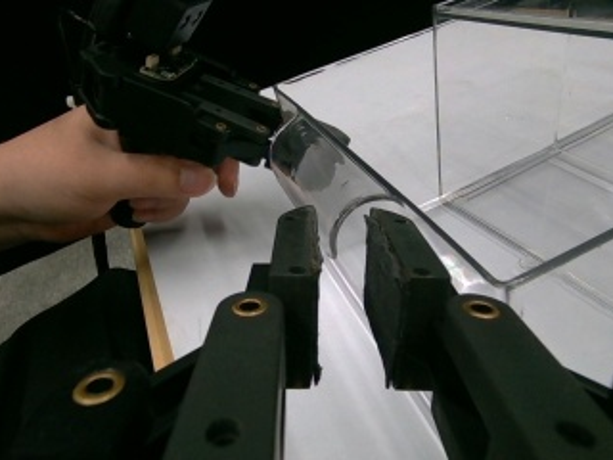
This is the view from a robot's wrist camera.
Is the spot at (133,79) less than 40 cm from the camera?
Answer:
yep
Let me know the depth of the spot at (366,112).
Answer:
approx. 39.4 cm
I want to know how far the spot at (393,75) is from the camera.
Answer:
approx. 45.4 cm
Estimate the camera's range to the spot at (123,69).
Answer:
approx. 19.9 cm
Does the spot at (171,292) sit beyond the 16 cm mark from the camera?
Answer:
yep
